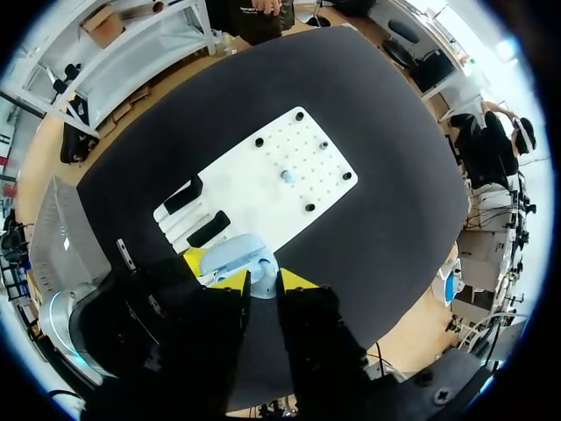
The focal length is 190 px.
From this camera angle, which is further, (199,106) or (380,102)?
(380,102)

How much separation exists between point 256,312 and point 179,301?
12.8 centimetres

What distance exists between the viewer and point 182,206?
239 millimetres

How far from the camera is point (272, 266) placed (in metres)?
0.117

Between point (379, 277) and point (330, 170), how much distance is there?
214 mm

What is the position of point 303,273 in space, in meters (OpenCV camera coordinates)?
(0.051, 0.105, 0.267)

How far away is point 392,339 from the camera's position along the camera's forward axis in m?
0.383

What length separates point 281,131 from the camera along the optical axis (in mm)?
273

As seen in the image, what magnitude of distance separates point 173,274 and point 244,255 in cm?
6.3

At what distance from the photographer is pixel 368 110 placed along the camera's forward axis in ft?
0.973

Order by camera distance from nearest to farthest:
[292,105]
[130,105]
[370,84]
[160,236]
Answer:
[160,236] → [292,105] → [370,84] → [130,105]

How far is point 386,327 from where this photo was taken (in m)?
0.276

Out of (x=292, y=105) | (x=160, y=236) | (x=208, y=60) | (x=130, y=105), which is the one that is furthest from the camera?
(x=208, y=60)

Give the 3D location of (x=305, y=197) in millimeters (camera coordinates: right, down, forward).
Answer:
(52, -10, 270)

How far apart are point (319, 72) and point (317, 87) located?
0.046 m

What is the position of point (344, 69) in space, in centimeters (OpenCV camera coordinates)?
(16.1, -29.4, 30.0)

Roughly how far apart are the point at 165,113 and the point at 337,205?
0.337 metres

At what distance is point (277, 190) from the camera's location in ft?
0.875

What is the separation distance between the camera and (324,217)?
275 mm

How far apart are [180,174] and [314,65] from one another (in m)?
0.335

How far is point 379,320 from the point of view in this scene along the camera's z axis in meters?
0.276

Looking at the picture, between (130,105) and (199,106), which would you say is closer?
(199,106)
